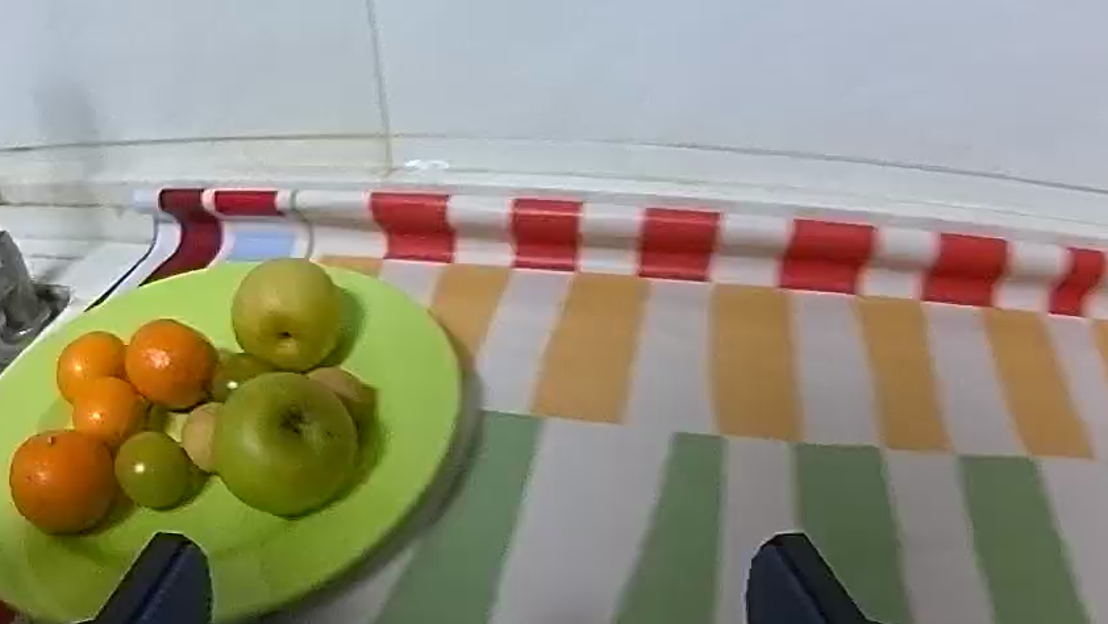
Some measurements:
Input: Let me know whether the green apple at (280, 441) exceeds 2.6 cm in width.
1. Yes 2. No
Output: 1. Yes
Input: Estimate the true distance between the green apple at (280, 441) and the orange at (171, 357).
1. 8.4 cm 2. 4.9 cm
Output: 1. 8.4 cm
Input: Nearer to camera: the orange at (171, 357), or the plate?
1. the orange 2. the plate
Output: 2. the plate
